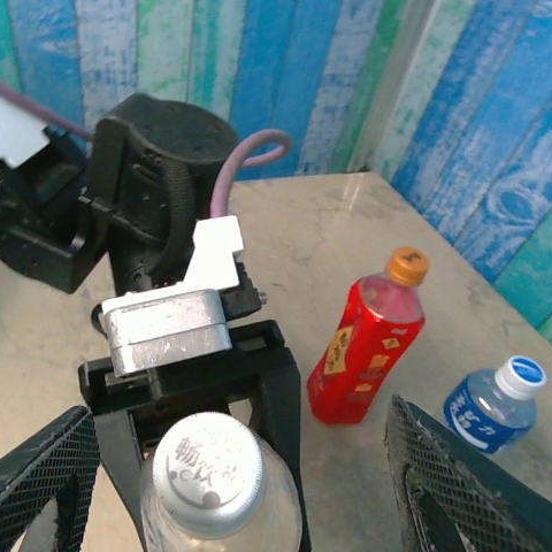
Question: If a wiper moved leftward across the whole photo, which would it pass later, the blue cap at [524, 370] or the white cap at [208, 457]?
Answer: The white cap

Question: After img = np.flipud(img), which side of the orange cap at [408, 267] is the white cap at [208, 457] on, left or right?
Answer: Left

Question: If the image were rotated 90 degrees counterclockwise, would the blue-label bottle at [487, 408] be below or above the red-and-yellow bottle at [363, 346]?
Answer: Above

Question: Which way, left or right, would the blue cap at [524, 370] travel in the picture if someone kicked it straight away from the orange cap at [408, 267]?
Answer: Right

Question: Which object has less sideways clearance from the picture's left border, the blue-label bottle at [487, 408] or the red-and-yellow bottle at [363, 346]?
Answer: The red-and-yellow bottle

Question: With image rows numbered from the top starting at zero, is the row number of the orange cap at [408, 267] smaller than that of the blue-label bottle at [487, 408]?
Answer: Yes

